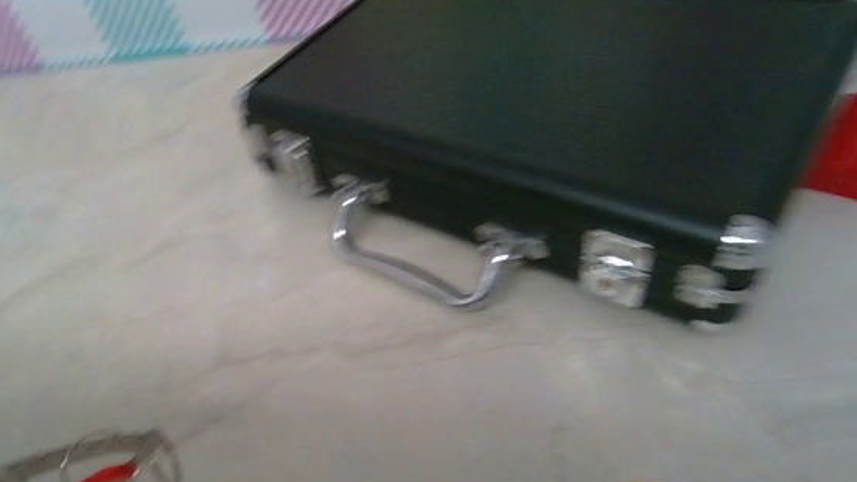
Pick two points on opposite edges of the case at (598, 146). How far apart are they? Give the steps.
Physical size ≈ 29.0 cm
Opposite edges: (241, 115), (804, 165)
Apparent size = √((804 - 241)² + (165 - 115)²) = 565 px
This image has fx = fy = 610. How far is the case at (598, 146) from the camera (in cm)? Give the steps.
Distance = focal length · physical size / apparent size = 610 · 29.0 / 565 = 31.3 cm
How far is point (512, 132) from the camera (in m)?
0.298
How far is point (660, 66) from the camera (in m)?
0.310
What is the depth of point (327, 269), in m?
0.354
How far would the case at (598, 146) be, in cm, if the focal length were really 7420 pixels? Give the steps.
Distance = focal length · physical size / apparent size = 7420 · 29.0 / 565 = 380.8 cm
